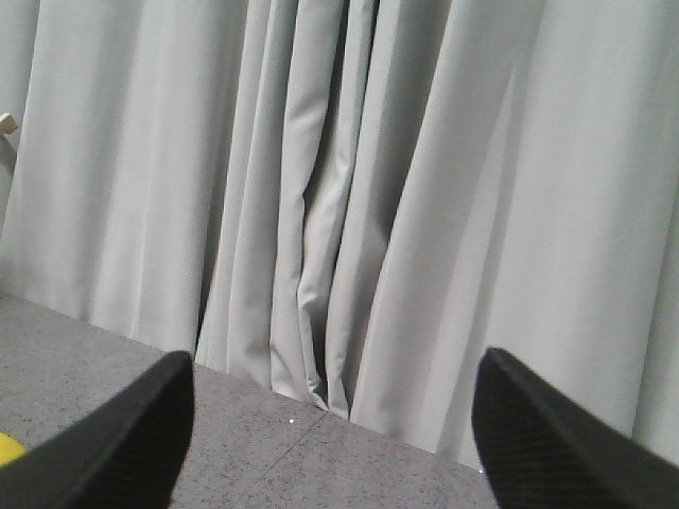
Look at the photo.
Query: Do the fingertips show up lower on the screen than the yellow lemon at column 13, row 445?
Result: No.
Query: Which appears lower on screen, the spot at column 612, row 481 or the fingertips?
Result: The spot at column 612, row 481.
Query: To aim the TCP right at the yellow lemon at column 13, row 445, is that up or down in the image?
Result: Down.
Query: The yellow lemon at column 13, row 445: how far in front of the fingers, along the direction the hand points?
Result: About 18.3 centimetres.
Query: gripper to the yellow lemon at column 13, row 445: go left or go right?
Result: Left.
